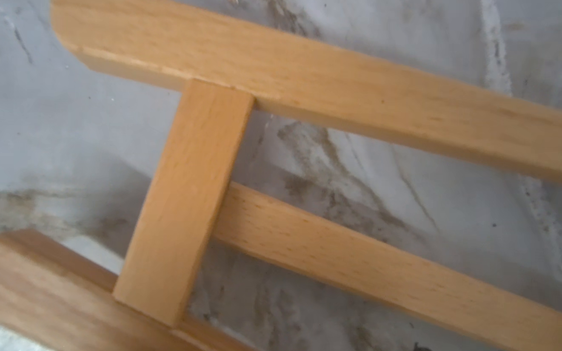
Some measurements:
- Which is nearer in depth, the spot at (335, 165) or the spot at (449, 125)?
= spot at (449, 125)
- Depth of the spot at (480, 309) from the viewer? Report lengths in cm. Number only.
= 9.8
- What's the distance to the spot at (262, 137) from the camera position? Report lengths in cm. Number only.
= 11.2
